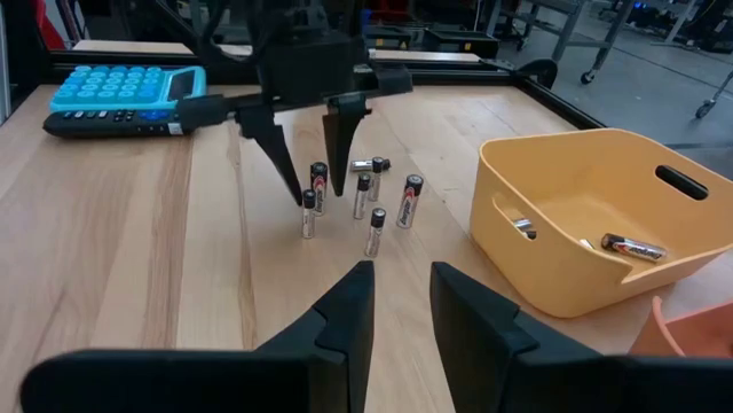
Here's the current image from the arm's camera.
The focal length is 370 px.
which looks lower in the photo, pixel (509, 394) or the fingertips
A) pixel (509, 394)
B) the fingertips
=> A) pixel (509, 394)
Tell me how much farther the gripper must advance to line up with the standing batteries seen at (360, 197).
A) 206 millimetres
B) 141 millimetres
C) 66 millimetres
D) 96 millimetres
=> A) 206 millimetres
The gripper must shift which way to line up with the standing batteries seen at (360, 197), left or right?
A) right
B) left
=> B) left
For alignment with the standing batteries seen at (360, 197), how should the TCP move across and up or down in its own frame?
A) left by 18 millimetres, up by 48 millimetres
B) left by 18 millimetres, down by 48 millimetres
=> B) left by 18 millimetres, down by 48 millimetres
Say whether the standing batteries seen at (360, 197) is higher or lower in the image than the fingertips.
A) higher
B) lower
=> A) higher
